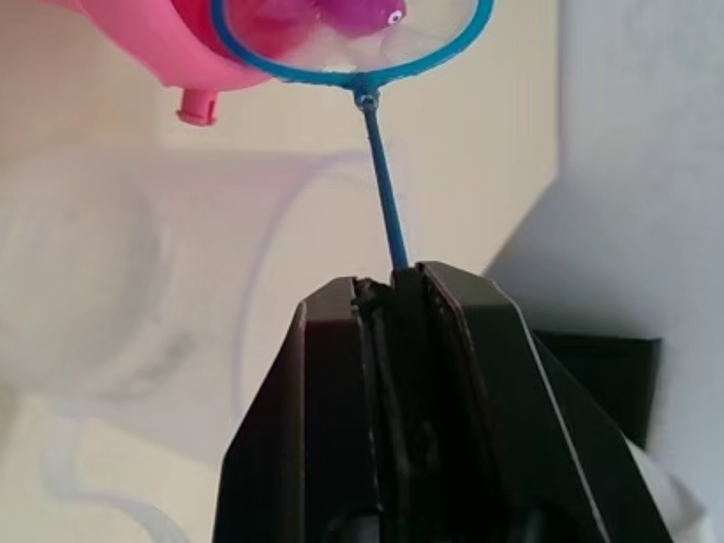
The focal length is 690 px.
what is distance of the surface at (582, 122) to the camera
Give it in mm. Tell me briefly.
From the viewpoint of this photo, the surface at (582, 122) is 793 mm away.
For this image, determine the depth of the surface at (578, 152). Give it in mm. Tell me briefly.
In this image, the depth of the surface at (578, 152) is roughly 813 mm.
What's the z-distance of the surface at (598, 163) from the camera? Give it in mm. Tell me briefly.
From the lens, the surface at (598, 163) is about 807 mm away.
